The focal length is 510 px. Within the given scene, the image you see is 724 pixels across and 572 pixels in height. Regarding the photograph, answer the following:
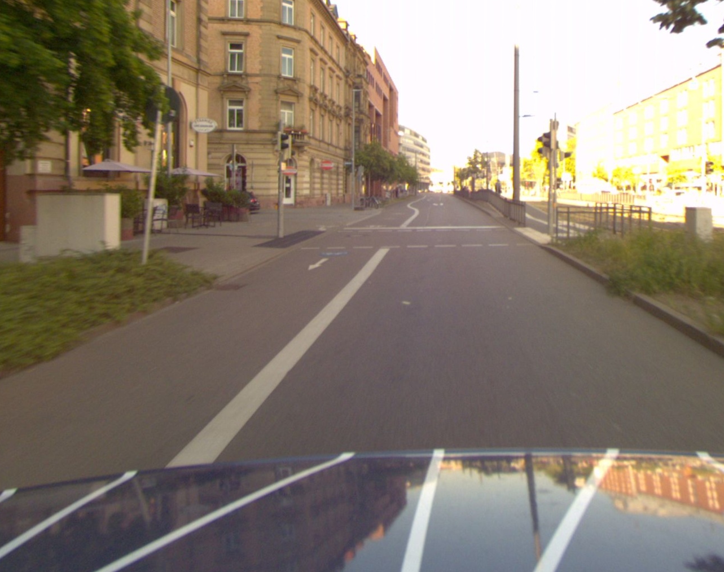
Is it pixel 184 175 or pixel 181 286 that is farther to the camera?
pixel 184 175

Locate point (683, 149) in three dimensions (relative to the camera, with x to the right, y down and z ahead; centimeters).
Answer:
(4673, -1923, 6616)

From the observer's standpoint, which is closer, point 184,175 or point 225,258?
point 225,258

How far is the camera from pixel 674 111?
68126 millimetres

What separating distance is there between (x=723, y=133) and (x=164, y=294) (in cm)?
6978

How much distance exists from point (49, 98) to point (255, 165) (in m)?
27.5

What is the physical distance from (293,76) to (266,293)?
99.0 feet

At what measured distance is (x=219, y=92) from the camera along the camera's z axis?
34.3 metres

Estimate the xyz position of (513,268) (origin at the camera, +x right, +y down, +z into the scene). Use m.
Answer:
(3.12, -0.35, 10.21)

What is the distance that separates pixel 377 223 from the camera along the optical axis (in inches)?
895

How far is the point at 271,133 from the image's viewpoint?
114 ft

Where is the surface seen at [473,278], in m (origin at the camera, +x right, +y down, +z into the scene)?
(2.07, -0.14, 9.20)

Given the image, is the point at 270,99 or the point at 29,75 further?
the point at 270,99

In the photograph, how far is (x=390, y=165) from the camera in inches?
2116

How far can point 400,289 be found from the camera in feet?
28.4

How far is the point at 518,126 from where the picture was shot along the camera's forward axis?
2089cm

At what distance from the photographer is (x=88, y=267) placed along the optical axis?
8057mm

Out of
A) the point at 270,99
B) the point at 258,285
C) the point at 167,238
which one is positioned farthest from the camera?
the point at 270,99

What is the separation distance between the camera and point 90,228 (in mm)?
9089

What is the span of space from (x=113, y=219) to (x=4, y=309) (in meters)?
3.41

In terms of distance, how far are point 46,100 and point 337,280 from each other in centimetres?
512

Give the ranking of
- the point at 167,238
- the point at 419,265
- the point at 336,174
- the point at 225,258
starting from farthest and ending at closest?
the point at 336,174 > the point at 167,238 > the point at 225,258 > the point at 419,265

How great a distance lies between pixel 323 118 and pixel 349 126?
1026 cm
